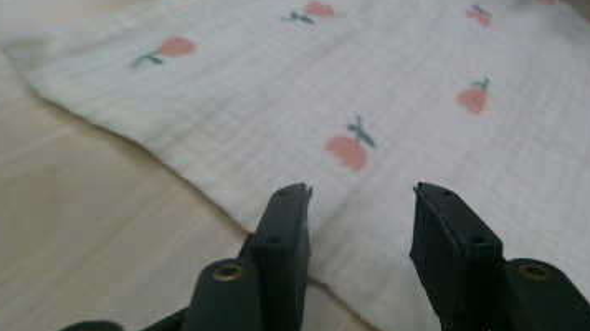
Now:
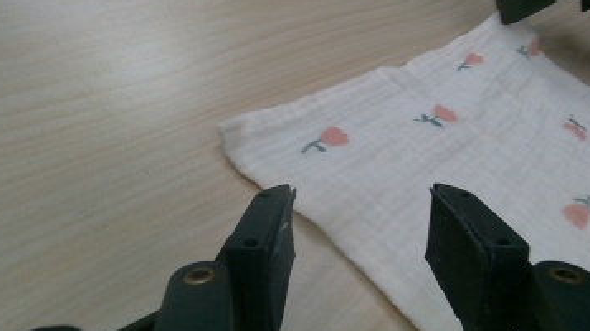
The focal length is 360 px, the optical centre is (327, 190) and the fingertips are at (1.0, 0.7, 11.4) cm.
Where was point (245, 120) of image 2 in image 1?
[50, 36]
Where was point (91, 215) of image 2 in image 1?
out of view
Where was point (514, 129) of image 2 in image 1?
[407, 21]
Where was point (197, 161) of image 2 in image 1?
out of view
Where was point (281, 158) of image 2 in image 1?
[102, 75]
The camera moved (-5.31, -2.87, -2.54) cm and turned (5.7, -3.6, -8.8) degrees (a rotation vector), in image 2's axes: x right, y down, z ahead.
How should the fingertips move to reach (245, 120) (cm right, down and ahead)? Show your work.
In image 1: (50, 36)
Lens distortion: small
With the camera's turn undone = (50, 36) rotated by (-5.7, 3.6, 8.8) degrees = (116, 47)
Disparity in x = 116 - 245 = -129 px
Pixels from centre = 116 - 327 = -211 px
Depth = (focal length * move right - pixels from centre * move ahead) / disparity = (360 * (-5.31) - (-211) * (-2.54)) / (-129) = (-1911.6 - 535.94) / (-129) = -2447.54 / (-129) = 19.0 cm
Right of the camera = (x - centre x) * depth / focal length = (245 - 327) * 19.0 / 360 = -4.3 cm
Down from the camera = (y - centre y) * depth / focal length = (120 - 190) * 19.0 / 360 = -3.7 cm
From the fingertips = (right, down, depth) - fingertips = (-4.3, -3.7, 19.0) - (1.0, 0.7, 11.4) = (-5.3, -4.4, 7.6) cm
Between the fingers? no
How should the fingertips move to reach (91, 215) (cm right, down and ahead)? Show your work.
In image 1: out of view, so can't triangulate
Estimated depth ≈ 14.4 cm
Right of the camera = (x - centre x) * depth / focal length = (91 - 327) * 14.4 / 360 = -9.4 cm
Down from the camera = (y - centre y) * depth / focal length = (215 - 190) * 14.4 / 360 = 1.0 cm
From the fingertips = (right, down, depth) - fingertips = (-9.4, 1.0, 14.4) - (1.0, 0.7, 11.4) = (-10.4, 0.3, 3.0) cm
Between the fingers? no
